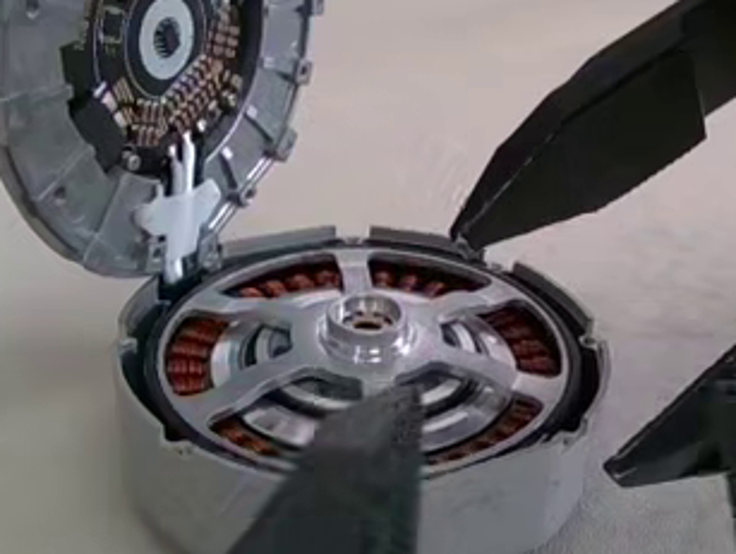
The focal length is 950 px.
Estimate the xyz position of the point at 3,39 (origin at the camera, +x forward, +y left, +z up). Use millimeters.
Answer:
(155, 56, 37)

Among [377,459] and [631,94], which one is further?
[631,94]

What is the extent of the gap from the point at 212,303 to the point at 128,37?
0.052 metres

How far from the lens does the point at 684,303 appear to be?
257 mm

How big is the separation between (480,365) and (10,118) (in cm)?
9.0

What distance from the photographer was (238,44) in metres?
0.200

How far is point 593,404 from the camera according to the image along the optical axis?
169 mm

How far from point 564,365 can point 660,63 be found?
0.193 ft

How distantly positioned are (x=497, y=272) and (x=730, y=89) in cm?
6.4

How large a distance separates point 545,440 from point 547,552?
0.028 m

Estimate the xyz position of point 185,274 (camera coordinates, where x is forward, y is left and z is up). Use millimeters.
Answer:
(199, 37, 0)

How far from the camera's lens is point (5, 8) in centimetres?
15.3

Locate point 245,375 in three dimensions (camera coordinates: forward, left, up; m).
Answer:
(0.172, 0.021, -0.018)

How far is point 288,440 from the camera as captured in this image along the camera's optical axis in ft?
0.520

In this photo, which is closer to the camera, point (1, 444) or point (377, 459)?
point (377, 459)

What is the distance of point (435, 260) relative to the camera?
209 millimetres

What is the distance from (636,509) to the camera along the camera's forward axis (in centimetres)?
18.4

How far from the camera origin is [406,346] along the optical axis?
177mm

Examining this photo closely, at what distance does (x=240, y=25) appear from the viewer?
0.198 m

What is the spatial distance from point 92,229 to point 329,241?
0.055 meters
